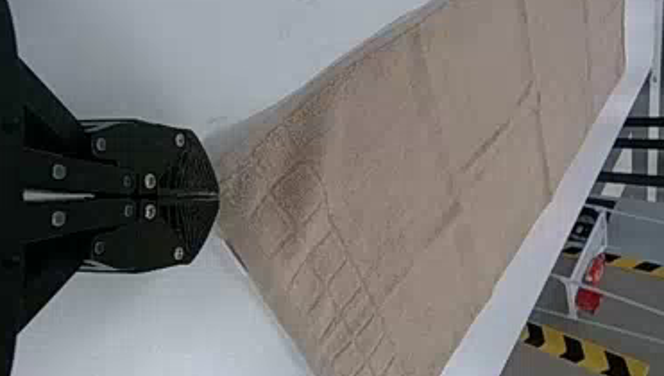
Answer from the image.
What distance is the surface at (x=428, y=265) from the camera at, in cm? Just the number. 37.1
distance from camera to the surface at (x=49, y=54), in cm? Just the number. 16.9
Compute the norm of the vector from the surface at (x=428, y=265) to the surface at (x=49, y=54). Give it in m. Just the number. 0.322
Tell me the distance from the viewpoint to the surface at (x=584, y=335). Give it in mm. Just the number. 1908
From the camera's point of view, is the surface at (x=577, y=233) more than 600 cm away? no
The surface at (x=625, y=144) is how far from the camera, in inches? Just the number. 86.2
